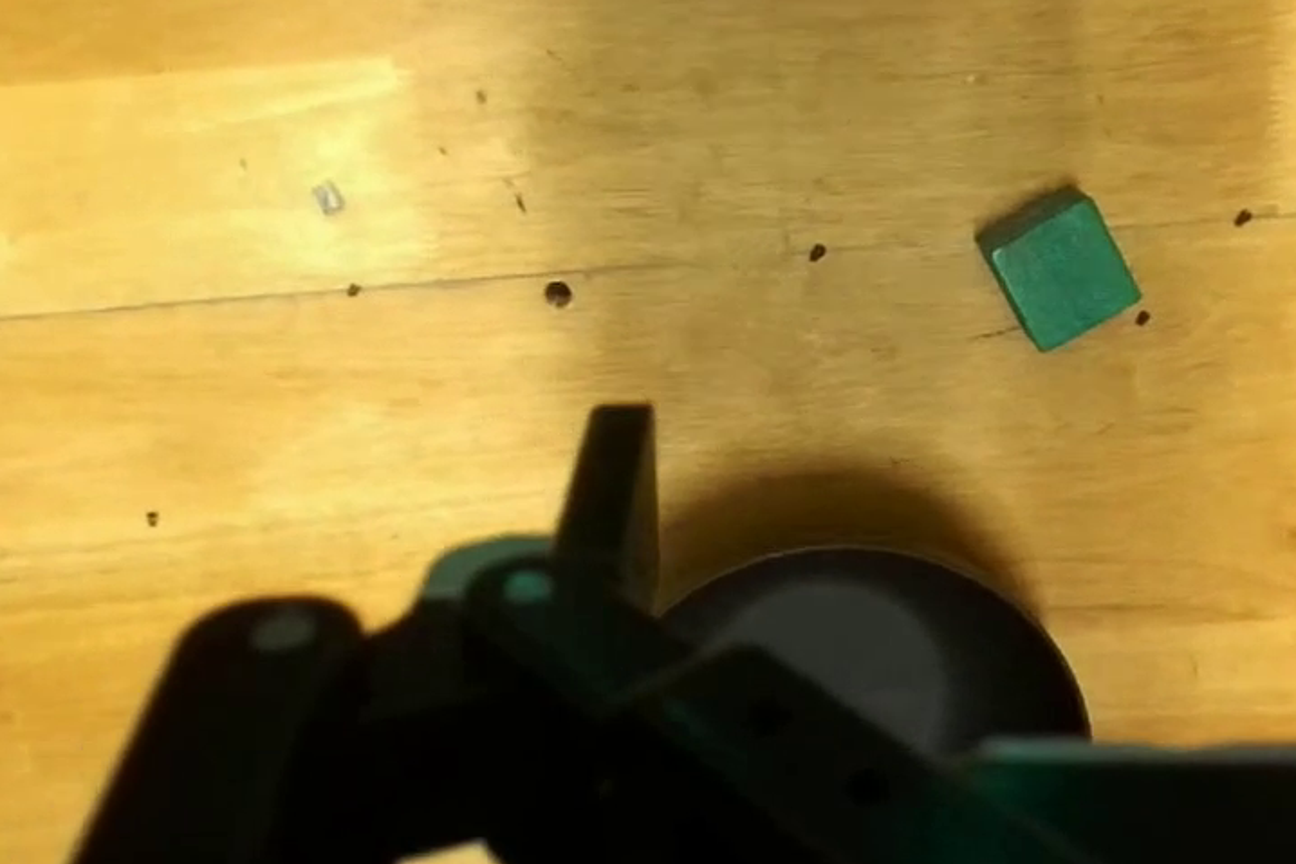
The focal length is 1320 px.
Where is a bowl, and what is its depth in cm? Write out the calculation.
Pixel: (867, 634)
Endpoints: (740, 566), (1088, 729)
Apparent span = √((1088 − 740)² + (729 − 566)²) = 384 px
Physical span ≈ 14.0 cm
Distance from the camera = focal length × physical span / apparent span = 1320 × 14.0 / 384 = 48.1 cm
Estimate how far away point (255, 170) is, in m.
0.451
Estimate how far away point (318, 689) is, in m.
0.098
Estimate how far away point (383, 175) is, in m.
0.452
